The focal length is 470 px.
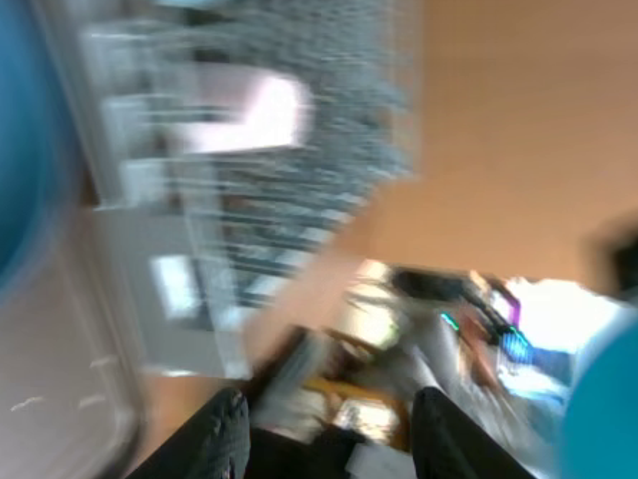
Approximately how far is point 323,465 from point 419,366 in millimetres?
1672

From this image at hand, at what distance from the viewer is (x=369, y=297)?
10.584 feet

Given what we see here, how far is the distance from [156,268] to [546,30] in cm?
65.4

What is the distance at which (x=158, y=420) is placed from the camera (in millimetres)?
433

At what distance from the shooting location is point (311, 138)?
1.866 ft

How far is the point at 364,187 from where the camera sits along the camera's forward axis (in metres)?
0.71

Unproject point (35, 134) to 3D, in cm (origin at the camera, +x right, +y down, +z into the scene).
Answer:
(-15.8, -5.8, 25.9)

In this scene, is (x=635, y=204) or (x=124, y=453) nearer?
(x=124, y=453)

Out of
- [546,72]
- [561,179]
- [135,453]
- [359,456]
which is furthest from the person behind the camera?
[561,179]

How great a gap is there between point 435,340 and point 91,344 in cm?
204.0

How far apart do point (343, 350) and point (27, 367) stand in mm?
2132

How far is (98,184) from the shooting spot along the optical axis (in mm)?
325

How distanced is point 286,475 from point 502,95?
0.64 metres

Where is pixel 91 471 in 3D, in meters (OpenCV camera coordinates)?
(-0.181, 0.184, 0.365)

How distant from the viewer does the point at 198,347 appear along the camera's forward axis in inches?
14.36

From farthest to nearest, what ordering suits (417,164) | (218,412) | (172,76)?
(417,164), (172,76), (218,412)

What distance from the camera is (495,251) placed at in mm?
859

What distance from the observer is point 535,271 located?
2.740ft

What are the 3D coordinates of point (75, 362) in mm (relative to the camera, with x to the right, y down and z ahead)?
(-180, 91, 343)

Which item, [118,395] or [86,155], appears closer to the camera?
[86,155]

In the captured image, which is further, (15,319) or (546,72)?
(546,72)

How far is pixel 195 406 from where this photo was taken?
0.48 m

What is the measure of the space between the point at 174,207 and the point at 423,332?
6.860 ft
